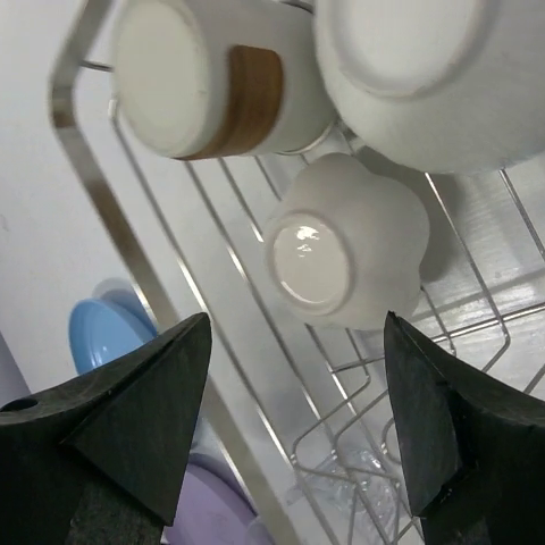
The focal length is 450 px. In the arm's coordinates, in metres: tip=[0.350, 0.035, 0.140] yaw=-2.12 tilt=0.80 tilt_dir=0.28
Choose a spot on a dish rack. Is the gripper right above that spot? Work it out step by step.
Dish rack: at (353, 377)
Going straight down, the gripper lands at: (412, 257)
Offset right in the image ≈ -0.055 m
Offset up in the image ≈ -0.113 m
Image right, in the arm's axes = (cos(yaw), sin(yaw)) = (cos(-2.12), sin(-2.12)) = (-0.522, -0.853)
Image up, in the arm's axes = (-sin(yaw), cos(yaw)) = (0.853, -0.522)
Move = offset right × image right + offset up × image up = -0.055 × (-0.522, -0.853) + (-0.113) × (0.853, -0.522) = (-0.068, 0.106) m
Goal = tip + move = (0.350, 0.035) + (-0.068, 0.106) = (0.282, 0.141) m
Distance to move = √((-0.068)² + 0.106²) = 0.126 m
Lined up (within 0.02 m)? 0.126 ≥ 0.02, so no
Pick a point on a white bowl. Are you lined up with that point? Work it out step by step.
White bowl: at (452, 85)
Going straight down, the gripper lands at: (412, 257)
Offset right in the image ≈ 0.028 m
Offset up in the image ≈ 0.075 m
Image right, in the arm's axes = (cos(yaw), sin(yaw)) = (cos(-2.12), sin(-2.12)) = (-0.522, -0.853)
Image up, in the arm's axes = (-sin(yaw), cos(yaw)) = (0.853, -0.522)
Move = offset right × image right + offset up × image up = 0.028 × (-0.522, -0.853) + 0.075 × (0.853, -0.522) = (0.049, -0.063) m
Goal = tip + move = (0.350, 0.035) + (0.049, -0.063) = (0.399, -0.028) m
Distance to move = √(0.049² + (-0.063)²) = 0.080 m
Lined up (within 0.02 m)? 0.080 ≥ 0.02, so no
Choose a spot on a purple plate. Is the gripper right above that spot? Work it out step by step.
Purple plate: at (215, 516)
Going straight down, the gripper lands at: (412, 257)
Offset right in the image ≈ -0.225 m
Offset up in the image ≈ -0.366 m
Image right, in the arm's axes = (cos(yaw), sin(yaw)) = (cos(-2.12), sin(-2.12)) = (-0.522, -0.853)
Image up, in the arm's axes = (-sin(yaw), cos(yaw)) = (0.853, -0.522)
Move = offset right × image right + offset up × image up = -0.225 × (-0.522, -0.853) + (-0.366) × (0.853, -0.522) = (-0.195, 0.383) m
Goal = tip + move = (0.350, 0.035) + (-0.195, 0.383) = (0.155, 0.418) m
Distance to move = √((-0.195)² + 0.383²) = 0.430 m
Lined up (within 0.02 m)? 0.430 ≥ 0.02, so no
